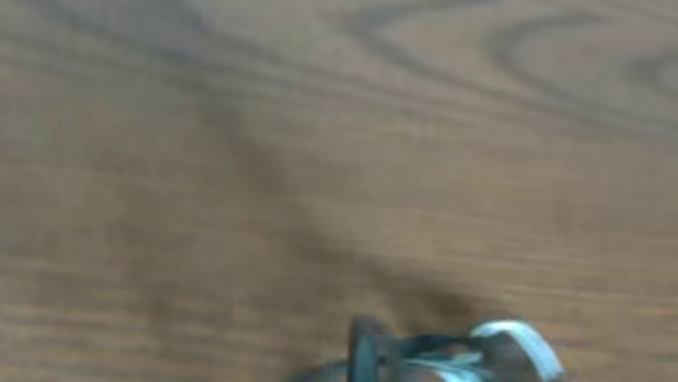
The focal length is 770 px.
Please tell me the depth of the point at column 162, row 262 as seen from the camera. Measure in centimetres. About 38.2 centimetres.
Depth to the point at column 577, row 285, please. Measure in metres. Close to 0.441 metres.
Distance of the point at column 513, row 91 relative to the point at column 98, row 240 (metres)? I'd say 0.265 metres.
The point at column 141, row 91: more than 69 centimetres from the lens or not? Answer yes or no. no
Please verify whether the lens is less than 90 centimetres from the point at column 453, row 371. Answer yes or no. yes
